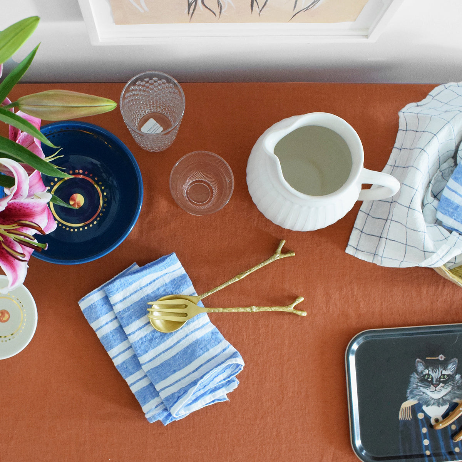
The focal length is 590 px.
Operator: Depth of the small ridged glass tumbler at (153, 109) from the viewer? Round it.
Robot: 0.87 metres
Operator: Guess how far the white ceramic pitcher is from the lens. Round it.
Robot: 0.79 metres
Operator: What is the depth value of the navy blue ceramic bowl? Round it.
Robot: 0.84 metres
